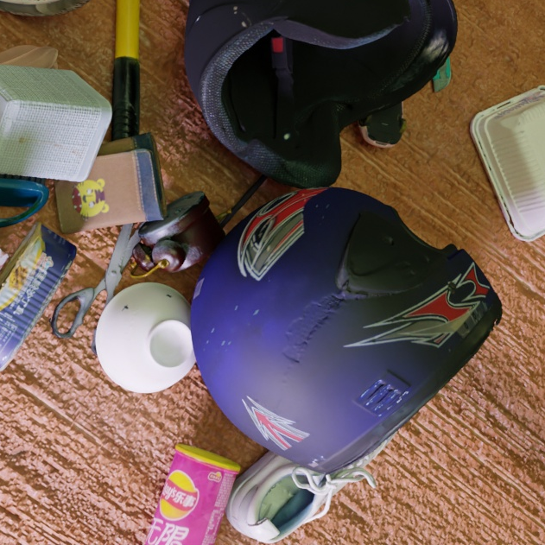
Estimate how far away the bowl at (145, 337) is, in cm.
81.9
